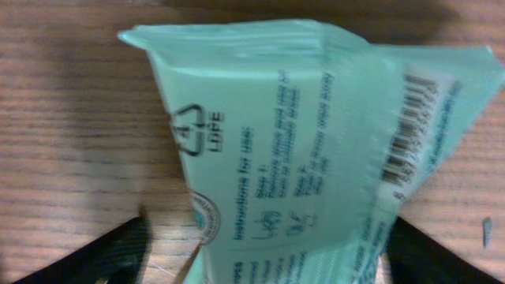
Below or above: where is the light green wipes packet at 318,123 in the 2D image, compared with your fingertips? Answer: Above.
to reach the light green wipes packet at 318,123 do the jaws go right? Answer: Yes.
